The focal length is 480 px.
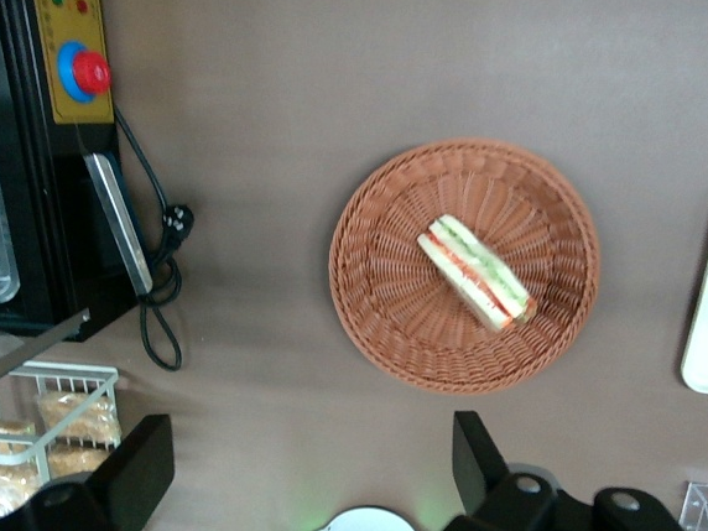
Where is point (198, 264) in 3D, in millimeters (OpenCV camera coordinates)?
(-197, -2, 618)

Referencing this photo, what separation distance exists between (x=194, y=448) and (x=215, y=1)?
0.59 m

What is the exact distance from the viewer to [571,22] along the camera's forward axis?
48.7 centimetres

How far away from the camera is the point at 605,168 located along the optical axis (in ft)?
1.72

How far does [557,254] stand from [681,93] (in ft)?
0.69

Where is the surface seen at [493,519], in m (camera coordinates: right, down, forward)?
(0.027, 0.049, 0.092)

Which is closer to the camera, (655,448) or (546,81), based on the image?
(546,81)

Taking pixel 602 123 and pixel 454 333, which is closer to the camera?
pixel 602 123

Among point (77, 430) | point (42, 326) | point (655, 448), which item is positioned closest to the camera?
point (42, 326)

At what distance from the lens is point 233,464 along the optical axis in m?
0.70

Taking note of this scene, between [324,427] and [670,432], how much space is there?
0.46 metres

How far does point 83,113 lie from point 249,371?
36.5 centimetres

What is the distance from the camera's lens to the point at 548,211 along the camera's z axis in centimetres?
52.2

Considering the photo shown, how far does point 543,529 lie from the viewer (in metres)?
0.09

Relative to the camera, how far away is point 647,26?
1.572 ft

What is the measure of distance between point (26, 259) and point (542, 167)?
514mm

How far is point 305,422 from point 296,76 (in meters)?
0.45

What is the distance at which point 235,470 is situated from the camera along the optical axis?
27.86 inches

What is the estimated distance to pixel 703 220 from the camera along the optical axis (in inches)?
20.78

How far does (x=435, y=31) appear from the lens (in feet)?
1.66

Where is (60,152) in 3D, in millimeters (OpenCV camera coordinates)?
(-283, -109, 471)

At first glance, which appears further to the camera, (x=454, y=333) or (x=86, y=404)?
(x=86, y=404)

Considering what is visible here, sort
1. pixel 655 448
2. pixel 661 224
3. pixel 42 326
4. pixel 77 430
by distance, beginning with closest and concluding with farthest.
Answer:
pixel 42 326 < pixel 661 224 < pixel 655 448 < pixel 77 430
